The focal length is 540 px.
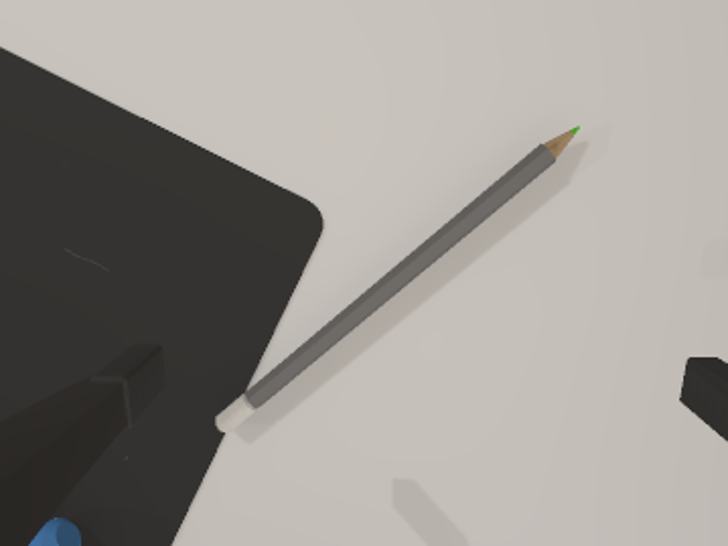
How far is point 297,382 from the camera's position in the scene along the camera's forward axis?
18.0 centimetres

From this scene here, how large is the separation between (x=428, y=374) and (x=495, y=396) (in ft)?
0.079

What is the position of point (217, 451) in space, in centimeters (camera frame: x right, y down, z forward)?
(-5.1, 6.2, 18.6)

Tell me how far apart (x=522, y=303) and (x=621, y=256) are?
0.034 meters

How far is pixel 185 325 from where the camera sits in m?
0.174

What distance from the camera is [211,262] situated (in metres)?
0.170

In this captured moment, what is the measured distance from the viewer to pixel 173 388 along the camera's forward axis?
18.0 cm

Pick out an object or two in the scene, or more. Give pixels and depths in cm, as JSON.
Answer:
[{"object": "pencil", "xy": [396, 281], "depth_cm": 16.4}]

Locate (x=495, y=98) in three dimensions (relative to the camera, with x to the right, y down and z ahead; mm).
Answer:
(38, -51, 159)

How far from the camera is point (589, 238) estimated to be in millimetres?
168

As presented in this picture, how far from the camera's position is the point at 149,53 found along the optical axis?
0.512 feet

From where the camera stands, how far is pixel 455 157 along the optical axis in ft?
0.533

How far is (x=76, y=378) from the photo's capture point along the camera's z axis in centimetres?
17.9

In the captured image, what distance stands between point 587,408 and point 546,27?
12.1 centimetres
